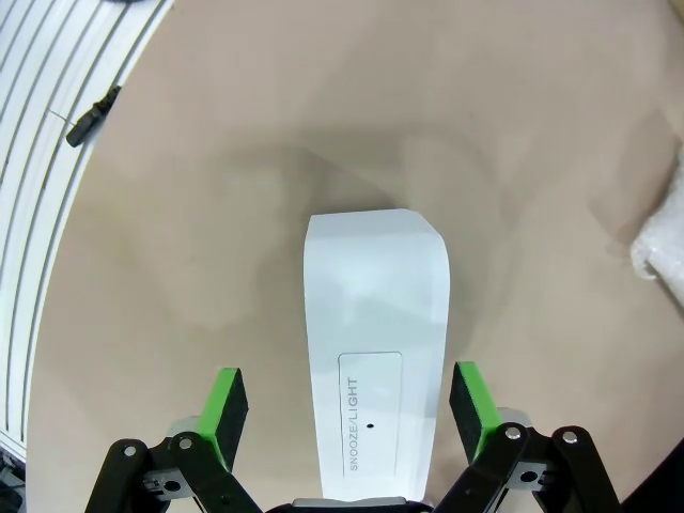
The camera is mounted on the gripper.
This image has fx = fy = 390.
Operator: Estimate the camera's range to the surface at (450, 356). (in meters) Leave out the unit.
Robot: 0.214
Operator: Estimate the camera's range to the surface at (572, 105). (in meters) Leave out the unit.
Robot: 0.170
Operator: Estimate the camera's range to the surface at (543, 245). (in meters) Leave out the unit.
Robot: 0.195
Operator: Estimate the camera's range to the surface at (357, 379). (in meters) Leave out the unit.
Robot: 0.130
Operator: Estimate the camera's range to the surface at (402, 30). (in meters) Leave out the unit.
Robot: 0.156
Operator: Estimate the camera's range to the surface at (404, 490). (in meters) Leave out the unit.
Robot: 0.153
